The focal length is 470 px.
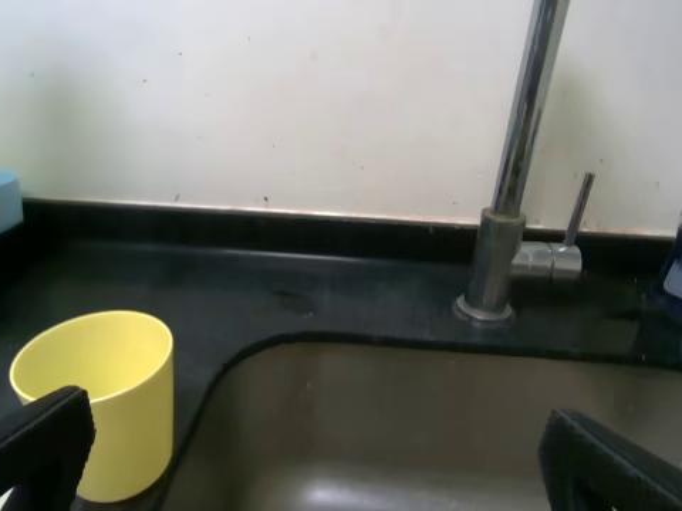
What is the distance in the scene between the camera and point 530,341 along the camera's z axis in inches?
16.33

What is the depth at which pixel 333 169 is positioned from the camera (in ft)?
1.658

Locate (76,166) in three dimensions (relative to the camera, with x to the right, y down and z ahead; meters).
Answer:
(-0.300, -0.101, 0.510)

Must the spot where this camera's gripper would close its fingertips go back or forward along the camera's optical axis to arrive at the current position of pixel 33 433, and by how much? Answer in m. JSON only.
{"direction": "back", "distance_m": 0.024}

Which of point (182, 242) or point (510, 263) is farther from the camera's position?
point (182, 242)

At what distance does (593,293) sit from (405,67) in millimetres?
305

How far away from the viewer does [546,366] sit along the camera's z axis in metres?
0.411

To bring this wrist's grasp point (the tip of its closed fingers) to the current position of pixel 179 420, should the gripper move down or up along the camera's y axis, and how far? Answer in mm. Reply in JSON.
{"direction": "down", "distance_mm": 81}

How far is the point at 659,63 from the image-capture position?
1.507ft

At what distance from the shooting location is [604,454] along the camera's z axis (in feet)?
0.264

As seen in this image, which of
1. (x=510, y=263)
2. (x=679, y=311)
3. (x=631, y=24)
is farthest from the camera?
(x=679, y=311)

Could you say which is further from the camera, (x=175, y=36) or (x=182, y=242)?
(x=182, y=242)

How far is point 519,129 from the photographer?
0.379m

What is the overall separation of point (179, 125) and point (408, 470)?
430mm

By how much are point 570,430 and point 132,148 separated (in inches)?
20.22

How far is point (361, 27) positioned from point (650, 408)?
0.433 metres

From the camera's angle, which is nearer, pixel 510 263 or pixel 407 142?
pixel 510 263

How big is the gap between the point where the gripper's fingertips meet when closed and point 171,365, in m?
0.176

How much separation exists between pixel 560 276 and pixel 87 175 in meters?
0.504

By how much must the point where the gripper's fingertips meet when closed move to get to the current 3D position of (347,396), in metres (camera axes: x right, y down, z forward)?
(0.010, 0.101, 0.335)

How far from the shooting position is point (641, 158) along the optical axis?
49.9 centimetres

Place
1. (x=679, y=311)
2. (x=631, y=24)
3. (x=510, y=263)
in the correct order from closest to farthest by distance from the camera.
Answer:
1. (x=510, y=263)
2. (x=631, y=24)
3. (x=679, y=311)

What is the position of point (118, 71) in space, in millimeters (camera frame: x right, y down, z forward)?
(-228, -189, 465)

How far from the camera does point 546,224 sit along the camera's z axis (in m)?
0.530

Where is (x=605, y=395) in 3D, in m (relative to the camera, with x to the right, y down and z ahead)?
(0.234, 0.124, 0.421)

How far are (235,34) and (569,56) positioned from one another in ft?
1.059

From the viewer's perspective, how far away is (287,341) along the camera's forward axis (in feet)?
1.325
